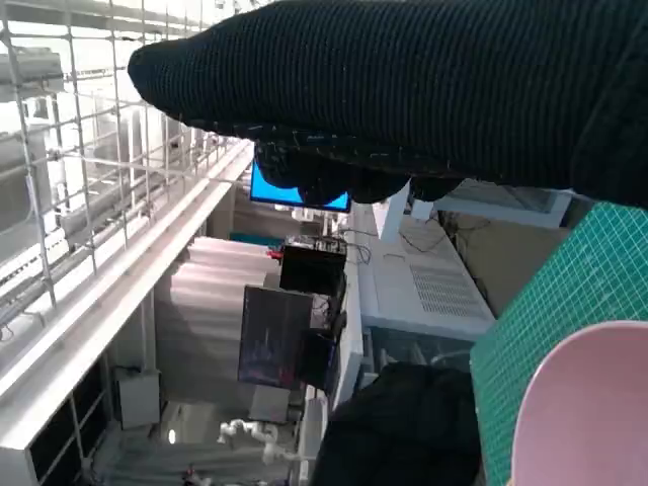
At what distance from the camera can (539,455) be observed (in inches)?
9.64

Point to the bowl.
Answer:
(588,405)

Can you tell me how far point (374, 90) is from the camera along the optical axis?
0.066m

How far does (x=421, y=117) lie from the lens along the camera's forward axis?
0.212ft

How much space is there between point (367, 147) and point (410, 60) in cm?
1.6

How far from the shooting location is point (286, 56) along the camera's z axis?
0.069 meters

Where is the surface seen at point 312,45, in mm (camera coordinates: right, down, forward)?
(-2, -33, 68)

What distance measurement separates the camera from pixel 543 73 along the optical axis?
0.185 ft

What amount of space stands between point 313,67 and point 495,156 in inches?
1.29

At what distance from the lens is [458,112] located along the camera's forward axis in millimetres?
63

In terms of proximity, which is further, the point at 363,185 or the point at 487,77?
the point at 363,185

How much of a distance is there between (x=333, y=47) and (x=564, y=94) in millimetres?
35

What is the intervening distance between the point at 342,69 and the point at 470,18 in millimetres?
20

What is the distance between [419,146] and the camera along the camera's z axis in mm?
67

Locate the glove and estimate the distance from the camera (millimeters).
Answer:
[405,91], 64 millimeters

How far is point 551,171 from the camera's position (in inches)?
2.38

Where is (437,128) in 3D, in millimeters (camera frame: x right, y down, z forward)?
(18, -18, 65)

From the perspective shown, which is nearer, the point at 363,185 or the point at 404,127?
the point at 404,127
